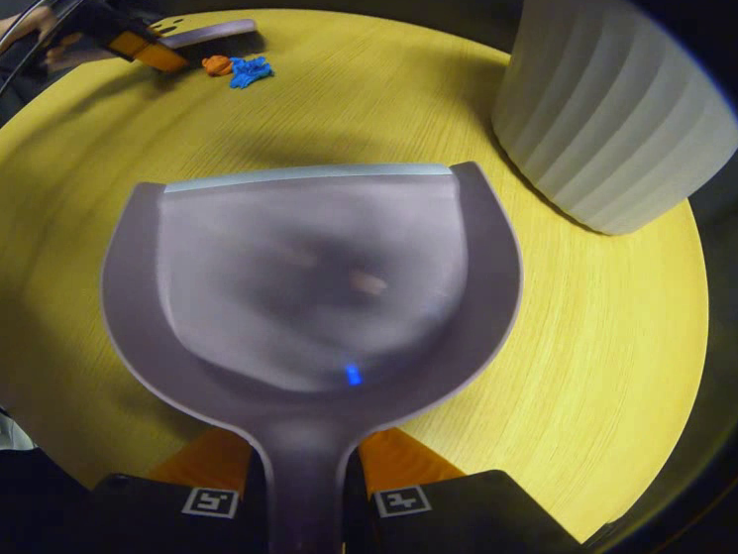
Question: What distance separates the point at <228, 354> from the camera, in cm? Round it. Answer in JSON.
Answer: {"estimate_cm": 14}

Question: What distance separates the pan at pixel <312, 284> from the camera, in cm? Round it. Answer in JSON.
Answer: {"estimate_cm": 16}

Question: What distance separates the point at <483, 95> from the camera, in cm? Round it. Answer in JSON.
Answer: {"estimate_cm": 26}

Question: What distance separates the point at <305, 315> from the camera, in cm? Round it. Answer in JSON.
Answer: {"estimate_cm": 15}

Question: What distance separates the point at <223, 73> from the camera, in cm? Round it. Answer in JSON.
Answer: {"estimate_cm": 24}

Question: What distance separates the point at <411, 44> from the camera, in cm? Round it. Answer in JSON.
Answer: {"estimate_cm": 30}

